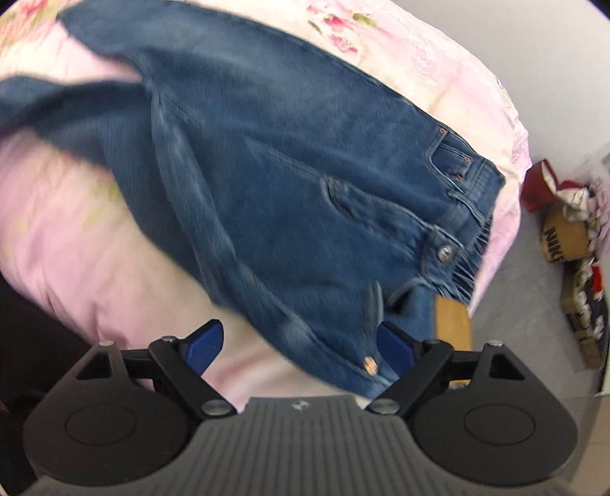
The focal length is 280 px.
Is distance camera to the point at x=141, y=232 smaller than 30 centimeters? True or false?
true
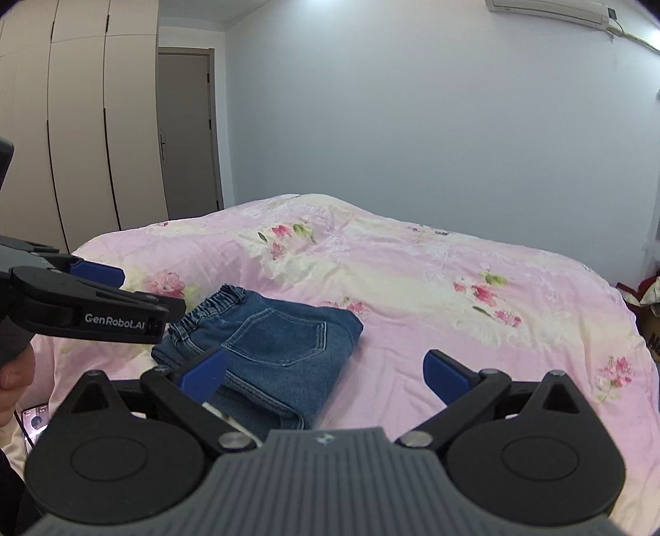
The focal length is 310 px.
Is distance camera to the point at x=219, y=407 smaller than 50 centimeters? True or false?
true
